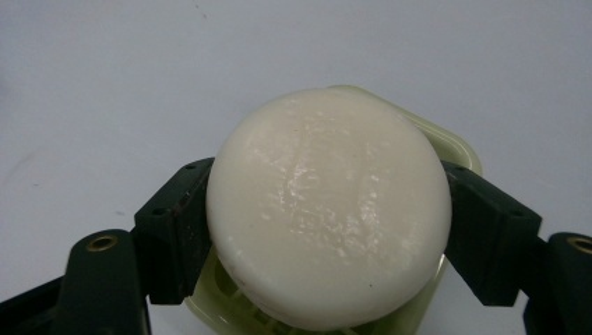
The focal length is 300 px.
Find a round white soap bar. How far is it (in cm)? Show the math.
Pixel: (330, 196)
Endpoints: (216, 249), (440, 166)
Apparent span = sqrt((440 - 216)^2 + (249 - 166)^2) = 239 px
Real span ≈ 6.0 cm
Depth = focal length * real span / apparent span = 300 * 6.0 / 239 = 7.5 cm
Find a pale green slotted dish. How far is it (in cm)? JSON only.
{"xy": [218, 303], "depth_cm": 11.5}
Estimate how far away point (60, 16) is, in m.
0.231
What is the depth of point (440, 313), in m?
0.134
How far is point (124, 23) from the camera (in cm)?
22.5
